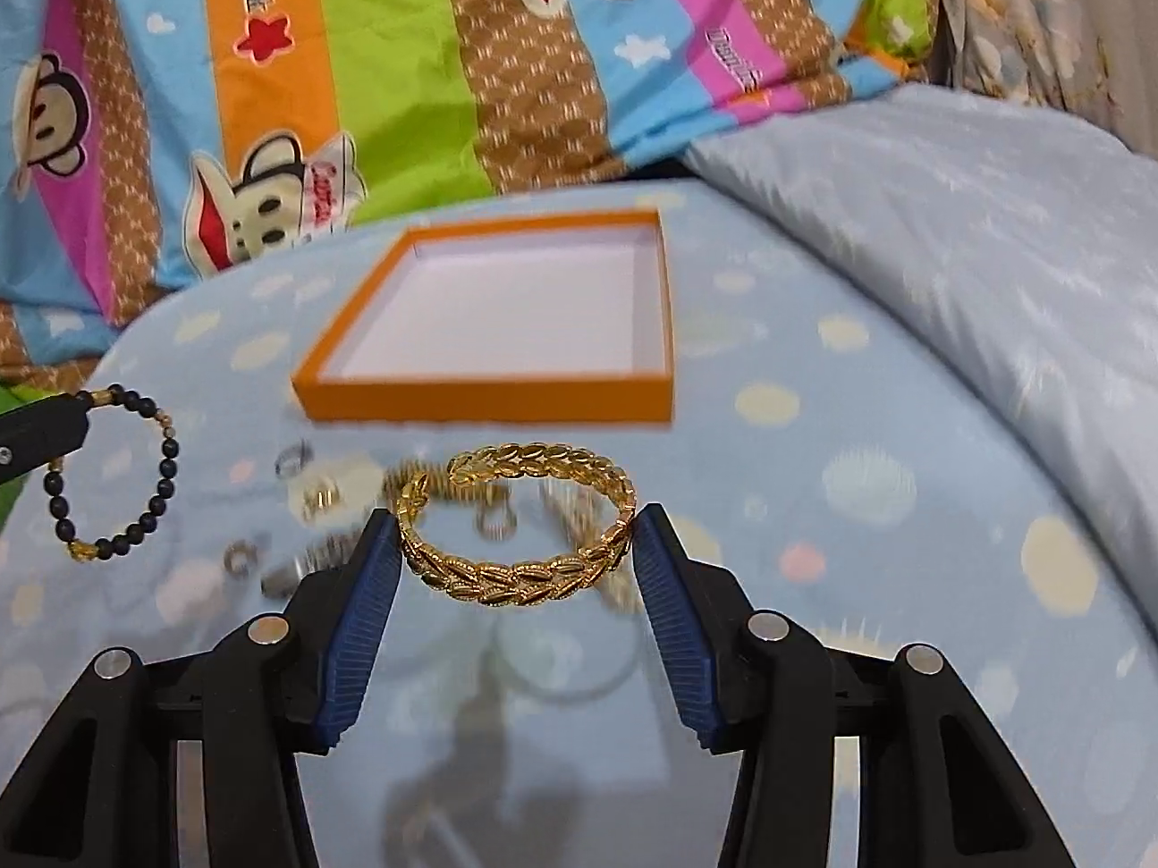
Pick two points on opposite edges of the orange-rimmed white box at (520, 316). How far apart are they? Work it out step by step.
True size ≈ 21.5 cm
Opposite edges: (334, 316), (671, 316)
Apparent size = 671 − 334 = 337 px
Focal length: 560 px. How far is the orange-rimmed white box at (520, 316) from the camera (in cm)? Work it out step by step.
Distance from the camera = focal length × true size / apparent size = 560 × 21.5 / 337 = 35.7 cm
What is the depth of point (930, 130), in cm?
48.8
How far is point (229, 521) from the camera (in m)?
0.259
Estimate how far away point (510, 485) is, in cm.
25.1
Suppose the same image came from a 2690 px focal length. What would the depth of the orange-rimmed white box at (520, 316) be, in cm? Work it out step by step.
Distance from the camera = focal length × true size / apparent size = 2690 × 21.5 / 337 = 171.6 cm
